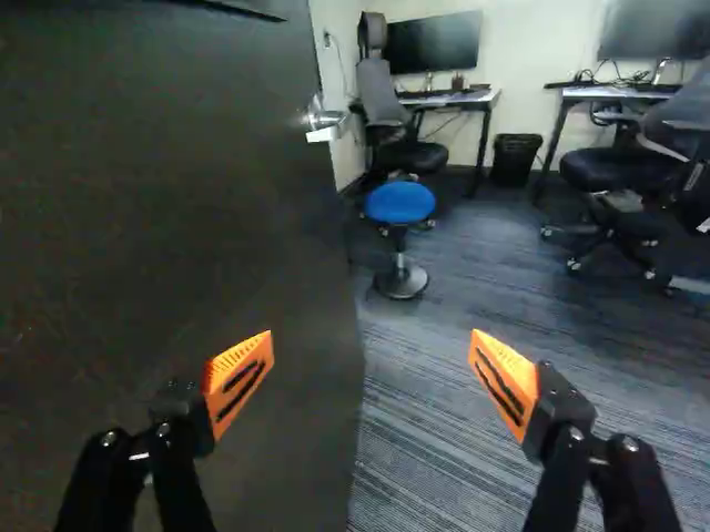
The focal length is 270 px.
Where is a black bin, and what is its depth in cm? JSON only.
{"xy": [516, 149], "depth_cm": 218.1}
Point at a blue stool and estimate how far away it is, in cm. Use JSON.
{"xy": [403, 204], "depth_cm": 118.0}
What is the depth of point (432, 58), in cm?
214.7
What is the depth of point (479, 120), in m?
2.38
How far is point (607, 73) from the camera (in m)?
1.82
